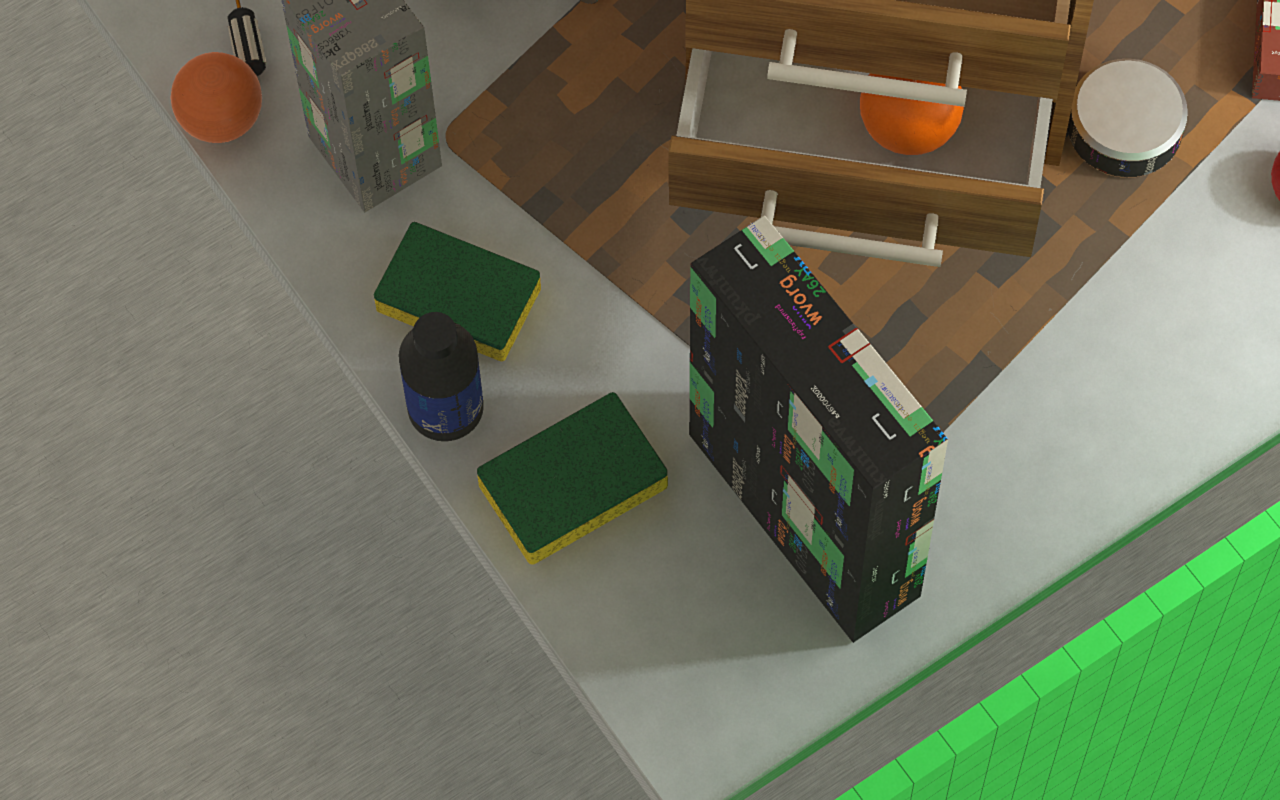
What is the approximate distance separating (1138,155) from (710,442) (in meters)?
0.39

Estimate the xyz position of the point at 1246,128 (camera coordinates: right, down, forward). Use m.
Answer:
(0.449, -0.201, 2.653)

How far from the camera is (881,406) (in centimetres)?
225.8

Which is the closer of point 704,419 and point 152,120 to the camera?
point 704,419

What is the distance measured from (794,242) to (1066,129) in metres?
0.33

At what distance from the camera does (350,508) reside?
3.48 metres

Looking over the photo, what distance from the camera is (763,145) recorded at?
2.42 meters

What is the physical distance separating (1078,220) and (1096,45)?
0.15 meters

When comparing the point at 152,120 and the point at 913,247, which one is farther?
the point at 152,120

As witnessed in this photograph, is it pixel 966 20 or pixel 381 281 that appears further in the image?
pixel 381 281

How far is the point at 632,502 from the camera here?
252.2cm

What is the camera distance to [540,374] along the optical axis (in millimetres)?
2577

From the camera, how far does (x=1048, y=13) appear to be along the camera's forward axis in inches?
92.75

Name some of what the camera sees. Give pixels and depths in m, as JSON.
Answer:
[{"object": "box", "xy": [365, 92], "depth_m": 2.484}, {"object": "screwdriver", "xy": [246, 38], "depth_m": 2.668}]

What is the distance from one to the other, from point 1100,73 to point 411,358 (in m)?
0.56

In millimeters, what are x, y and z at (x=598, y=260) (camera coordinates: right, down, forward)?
(-30, -102, 2612)

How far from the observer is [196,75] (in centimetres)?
260.6

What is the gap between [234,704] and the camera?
3.40 metres
